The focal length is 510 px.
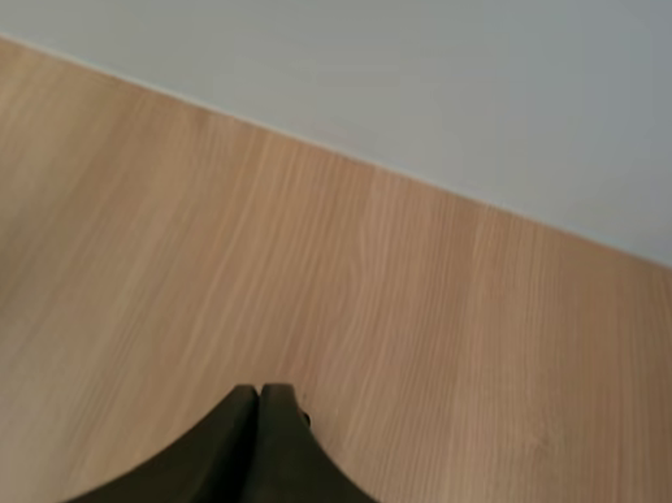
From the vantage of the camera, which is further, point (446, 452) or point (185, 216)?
point (185, 216)

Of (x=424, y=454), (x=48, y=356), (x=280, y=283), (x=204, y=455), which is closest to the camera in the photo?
(x=204, y=455)

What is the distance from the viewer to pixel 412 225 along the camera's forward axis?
14.04 inches

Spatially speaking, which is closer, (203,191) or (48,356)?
(48,356)

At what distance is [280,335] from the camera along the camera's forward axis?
298 mm

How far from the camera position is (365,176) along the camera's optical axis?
1.205 feet

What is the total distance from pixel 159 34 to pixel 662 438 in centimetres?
41.2

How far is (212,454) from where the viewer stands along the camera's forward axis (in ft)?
0.251

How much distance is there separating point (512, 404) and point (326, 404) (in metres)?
0.117

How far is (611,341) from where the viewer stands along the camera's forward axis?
34.9cm

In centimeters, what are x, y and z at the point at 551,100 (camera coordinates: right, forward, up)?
(12.4, 29.4, 8.6)

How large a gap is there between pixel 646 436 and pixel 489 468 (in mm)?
114

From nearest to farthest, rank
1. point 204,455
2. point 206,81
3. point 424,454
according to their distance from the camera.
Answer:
point 204,455 < point 424,454 < point 206,81

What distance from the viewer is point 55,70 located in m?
0.349

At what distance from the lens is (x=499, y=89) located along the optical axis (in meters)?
0.295

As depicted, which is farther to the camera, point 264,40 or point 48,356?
point 264,40

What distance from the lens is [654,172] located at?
0.320 metres

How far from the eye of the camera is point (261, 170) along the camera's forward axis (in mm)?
350

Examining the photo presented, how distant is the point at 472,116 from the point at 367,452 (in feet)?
0.692

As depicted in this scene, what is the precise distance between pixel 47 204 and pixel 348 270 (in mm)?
192

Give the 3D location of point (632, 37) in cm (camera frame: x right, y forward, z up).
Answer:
(14.5, 25.3, 10.5)

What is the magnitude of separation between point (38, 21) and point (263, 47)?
6.25 inches

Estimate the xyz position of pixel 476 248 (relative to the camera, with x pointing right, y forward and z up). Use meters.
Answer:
(0.099, 0.359, 0.002)
